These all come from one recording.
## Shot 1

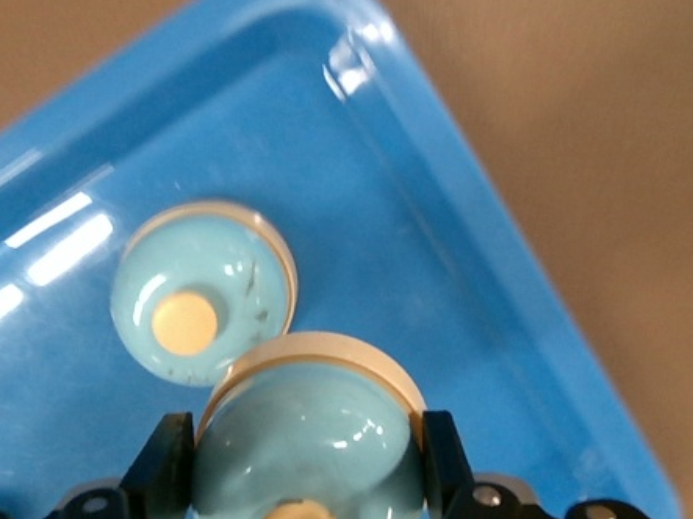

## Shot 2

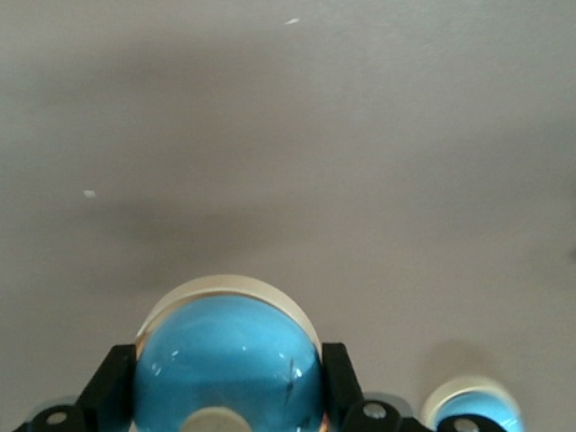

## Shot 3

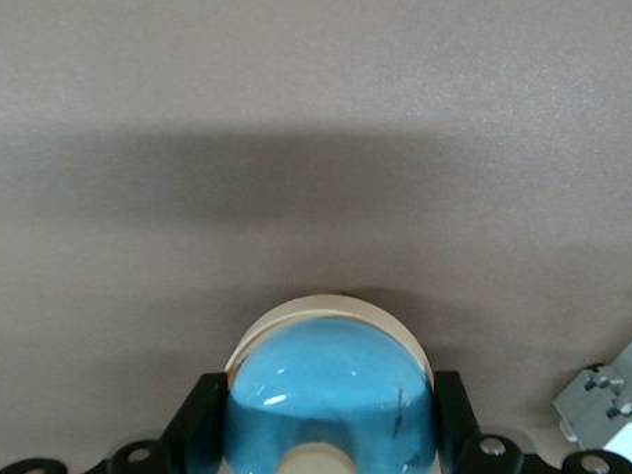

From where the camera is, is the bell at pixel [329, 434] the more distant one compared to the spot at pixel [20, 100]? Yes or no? no
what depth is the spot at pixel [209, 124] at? Looking through the camera, the spot at pixel [209, 124] is about 6.8 inches away.
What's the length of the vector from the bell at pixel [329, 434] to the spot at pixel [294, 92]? Measured point to point, the bell at pixel [329, 434] and the spot at pixel [294, 92] are 3.9 inches apart.
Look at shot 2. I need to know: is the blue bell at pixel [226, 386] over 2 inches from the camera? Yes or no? yes
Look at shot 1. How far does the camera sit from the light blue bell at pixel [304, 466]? The distance from the camera to the light blue bell at pixel [304, 466] is 5.3 inches.
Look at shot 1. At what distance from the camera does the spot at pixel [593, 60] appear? The spot at pixel [593, 60] is at a depth of 8.5 inches.
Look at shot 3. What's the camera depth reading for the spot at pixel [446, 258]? The estimated depth of the spot at pixel [446, 258] from the camera is 6.7 inches.
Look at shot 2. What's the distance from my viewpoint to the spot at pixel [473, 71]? The estimated depth of the spot at pixel [473, 71] from the camera is 11.4 inches.
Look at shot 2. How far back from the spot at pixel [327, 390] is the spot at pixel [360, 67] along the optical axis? Subtracting the depth of the spot at pixel [327, 390] from that of the spot at pixel [360, 67] gives 5.7 inches.
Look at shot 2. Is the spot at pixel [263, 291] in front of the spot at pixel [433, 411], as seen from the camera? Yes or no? yes
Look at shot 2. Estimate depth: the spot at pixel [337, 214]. Judging by eye, the spot at pixel [337, 214] is 12.5 inches from the camera.
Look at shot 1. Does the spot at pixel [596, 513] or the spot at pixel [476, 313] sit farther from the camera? For the spot at pixel [596, 513] versus the spot at pixel [476, 313], the deeper object is the spot at pixel [476, 313].
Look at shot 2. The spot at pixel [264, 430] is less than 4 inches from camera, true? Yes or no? no
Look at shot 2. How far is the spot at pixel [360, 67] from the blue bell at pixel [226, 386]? The distance separating the spot at pixel [360, 67] and the blue bell at pixel [226, 386] is roughly 8.5 inches.
